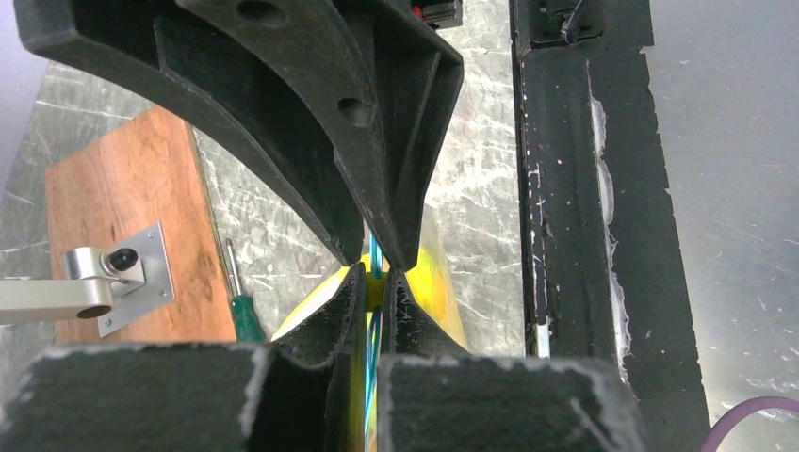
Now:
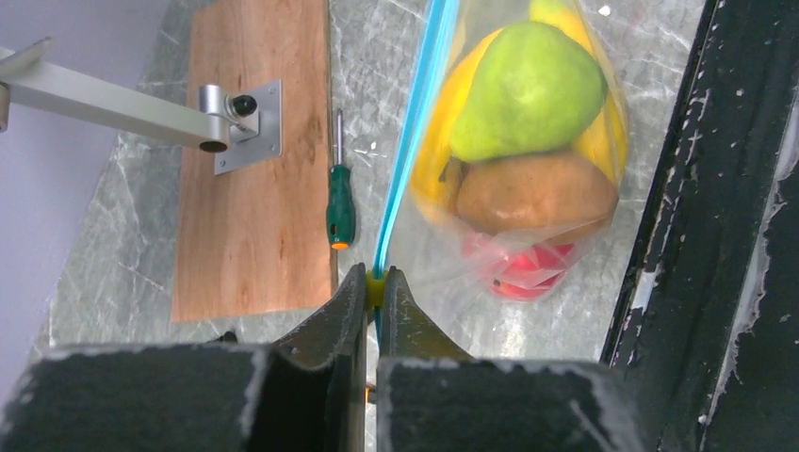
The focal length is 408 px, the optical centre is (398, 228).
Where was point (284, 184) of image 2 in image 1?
[184, 328]
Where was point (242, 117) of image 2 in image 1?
[122, 271]
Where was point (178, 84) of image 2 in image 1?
[37, 246]
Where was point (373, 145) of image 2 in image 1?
[270, 267]
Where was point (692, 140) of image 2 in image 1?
[539, 205]
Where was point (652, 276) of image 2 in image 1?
[545, 327]
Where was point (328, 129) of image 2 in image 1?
[220, 261]
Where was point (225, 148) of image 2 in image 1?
[109, 309]
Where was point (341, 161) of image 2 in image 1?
[241, 290]
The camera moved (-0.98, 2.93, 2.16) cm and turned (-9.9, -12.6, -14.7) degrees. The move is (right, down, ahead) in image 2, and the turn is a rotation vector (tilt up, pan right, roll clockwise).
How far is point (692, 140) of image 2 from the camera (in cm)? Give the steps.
In image 1: (539, 205)
Lens distortion: small
With the camera's turn undone = (539, 205) rotated by (9.9, 12.6, 14.7) degrees = (664, 181)
Parallax in y = 181 - 140 = 41 px
Pixels from centre = 181 - 228 = -47 px
Depth = (focal length * move down - pixels from centre * move ahead) / parallax = (408 * 2.93 - (-47) * 2.16) / 41 = (1195.44 - (-101.52)) / 41 = 1296.96 / 41 = 31.6 cm
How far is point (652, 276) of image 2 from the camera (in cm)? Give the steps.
In image 1: (545, 327)
Lens distortion: small
With the camera's turn undone = (545, 327) rotated by (9.9, 12.6, 14.7) degrees = (624, 309)
Parallax in y = 309 - 276 = 33 px
Pixels from centre = 309 - 228 = 81 px
Depth = (focal length * move down - pixels from centre * move ahead) / parallax = (408 * 2.93 - 81 * 2.16) / 33 = (1195.44 - 174.96) / 33 = 1020.48 / 33 = 30.9 cm
